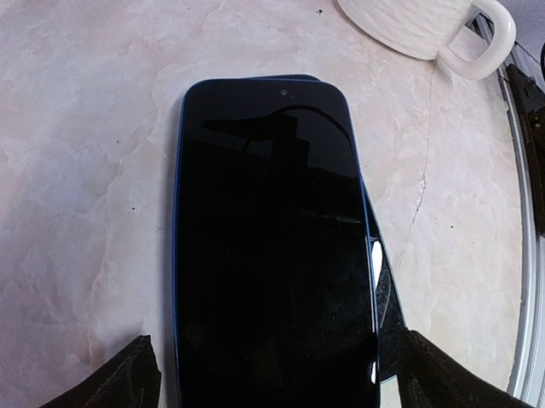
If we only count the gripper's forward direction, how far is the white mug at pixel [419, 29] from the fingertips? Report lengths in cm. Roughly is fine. 13 cm ahead.
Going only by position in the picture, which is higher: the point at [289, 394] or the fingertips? In the picture, the fingertips appear higher than the point at [289, 394].
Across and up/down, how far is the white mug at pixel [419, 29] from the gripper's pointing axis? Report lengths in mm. You'd move 97 mm right and 121 mm up.
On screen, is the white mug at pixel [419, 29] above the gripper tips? Yes.
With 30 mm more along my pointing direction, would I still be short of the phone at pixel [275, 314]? no
